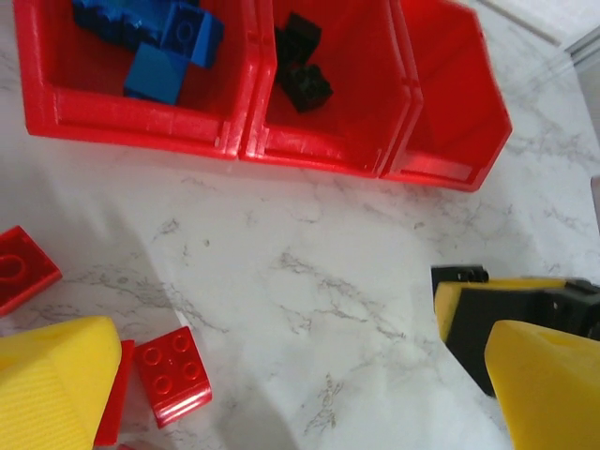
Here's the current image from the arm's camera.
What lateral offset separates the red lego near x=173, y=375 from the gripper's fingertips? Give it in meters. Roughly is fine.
left: 0.07 m
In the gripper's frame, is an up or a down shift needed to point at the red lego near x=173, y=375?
down
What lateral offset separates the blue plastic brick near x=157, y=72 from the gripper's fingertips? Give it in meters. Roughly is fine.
left: 0.10 m
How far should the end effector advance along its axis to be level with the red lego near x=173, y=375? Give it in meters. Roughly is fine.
roughly 0.06 m
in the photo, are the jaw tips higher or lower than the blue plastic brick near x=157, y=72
lower
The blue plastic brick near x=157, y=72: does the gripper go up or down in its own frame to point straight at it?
up
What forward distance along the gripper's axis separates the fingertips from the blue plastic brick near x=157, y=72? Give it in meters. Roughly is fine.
roughly 0.18 m
